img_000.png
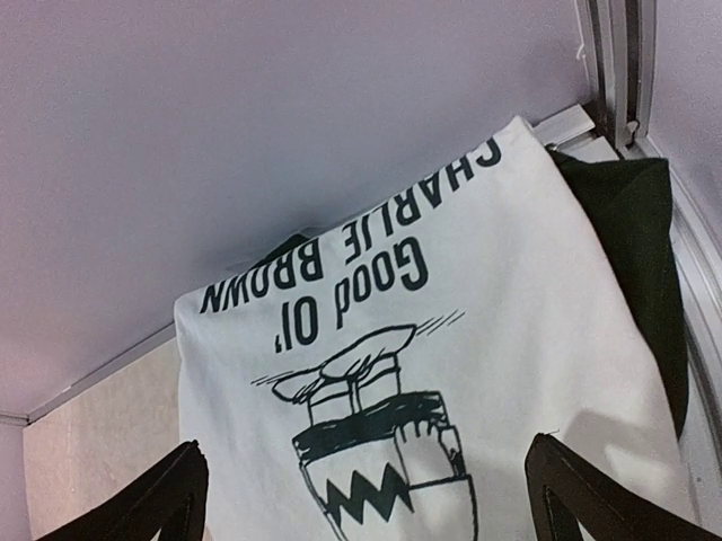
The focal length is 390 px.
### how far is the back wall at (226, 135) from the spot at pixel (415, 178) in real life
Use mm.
119 mm

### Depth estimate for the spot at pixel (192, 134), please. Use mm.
170 mm

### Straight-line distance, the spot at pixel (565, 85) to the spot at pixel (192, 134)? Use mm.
209 mm

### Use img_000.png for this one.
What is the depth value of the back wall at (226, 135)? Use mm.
177 mm

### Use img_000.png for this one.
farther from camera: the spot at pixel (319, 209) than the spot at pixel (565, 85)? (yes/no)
yes

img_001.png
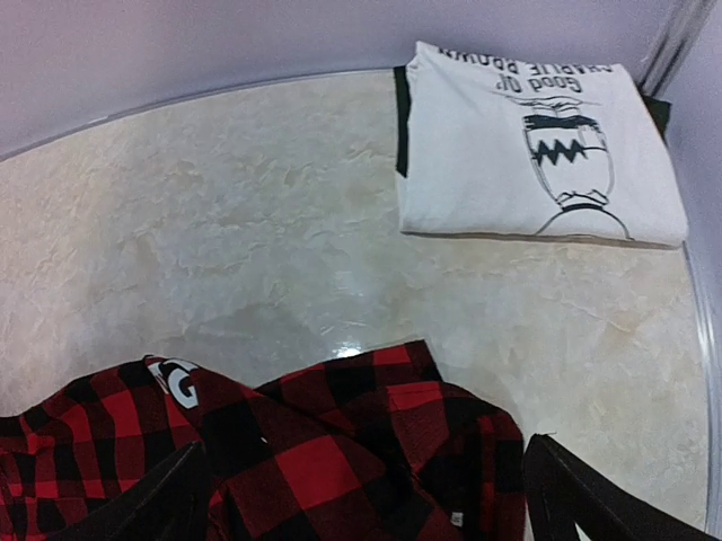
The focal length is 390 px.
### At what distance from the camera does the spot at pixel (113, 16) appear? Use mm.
312 mm

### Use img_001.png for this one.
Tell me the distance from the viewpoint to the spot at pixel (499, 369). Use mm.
278 mm

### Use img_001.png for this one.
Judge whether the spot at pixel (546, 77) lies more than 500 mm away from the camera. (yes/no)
no

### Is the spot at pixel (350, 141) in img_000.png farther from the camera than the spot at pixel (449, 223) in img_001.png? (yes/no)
no

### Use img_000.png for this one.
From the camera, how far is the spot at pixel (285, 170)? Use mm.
208 mm

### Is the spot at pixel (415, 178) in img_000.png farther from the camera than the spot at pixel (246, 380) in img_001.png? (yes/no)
no

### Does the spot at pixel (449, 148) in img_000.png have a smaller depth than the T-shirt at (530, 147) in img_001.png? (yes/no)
yes

